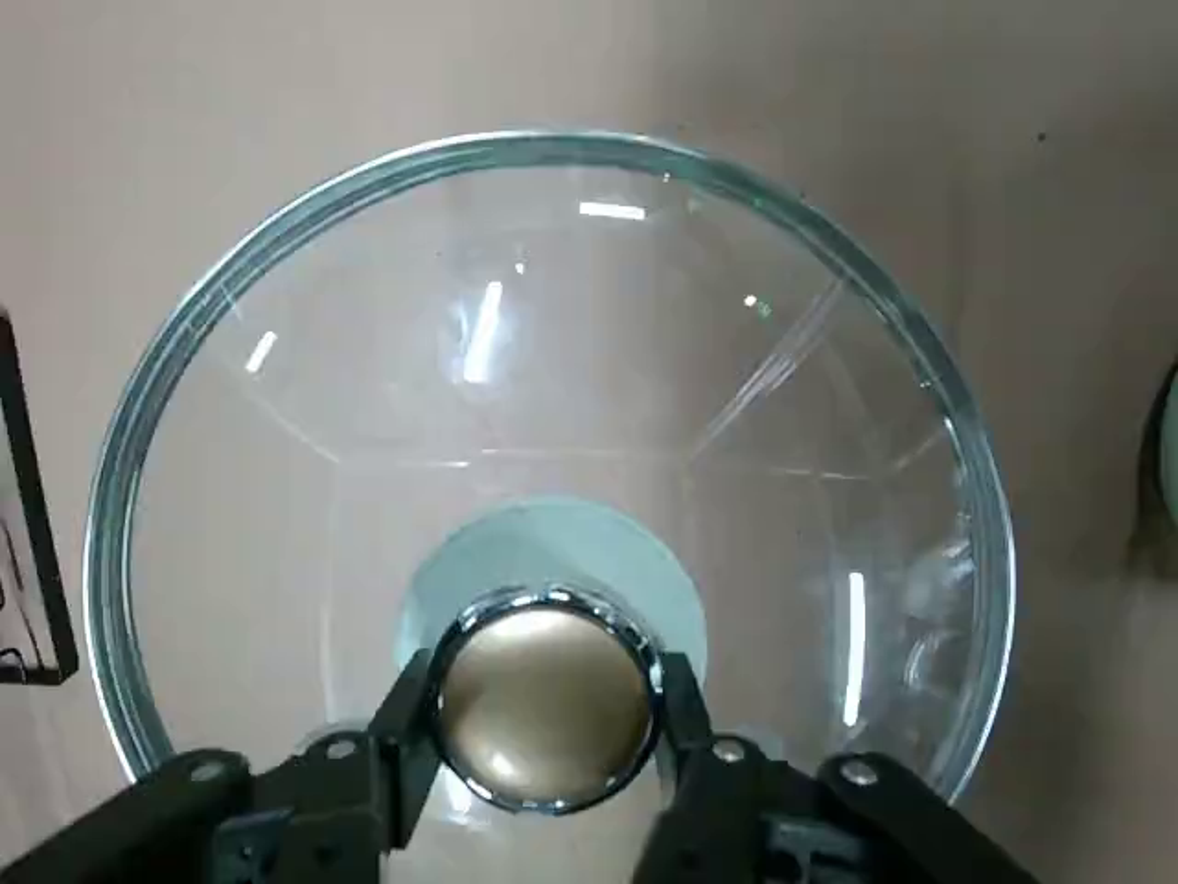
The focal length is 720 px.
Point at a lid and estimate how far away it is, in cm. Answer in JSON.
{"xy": [591, 369], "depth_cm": 38.3}
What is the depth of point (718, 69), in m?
0.338
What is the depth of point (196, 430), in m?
0.344
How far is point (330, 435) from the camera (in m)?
0.366
